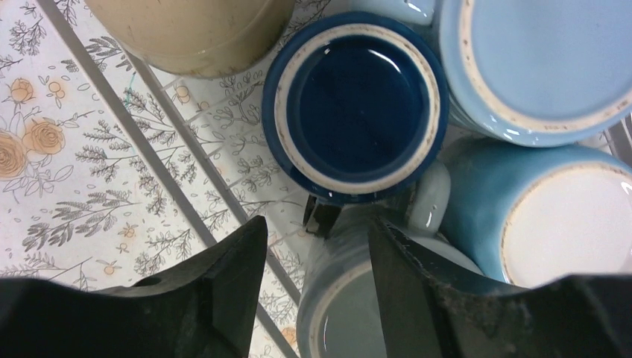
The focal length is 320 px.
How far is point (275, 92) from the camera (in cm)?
13.3
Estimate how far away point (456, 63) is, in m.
0.135
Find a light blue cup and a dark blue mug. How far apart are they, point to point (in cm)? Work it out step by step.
Light blue cup: pixel (536, 55), depth: about 13.1 cm
Dark blue mug: pixel (354, 108), depth: about 13.6 cm
Difference in the image plane: about 7.7 cm
Depth difference = 13.6 - 13.1 = 0.5 cm
Total distance = sqrt(difference in the image plane^2 + depth difference^2) = sqrt(7.7^2 + 0.5^2) = 7.7 cm
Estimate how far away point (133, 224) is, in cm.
27.8
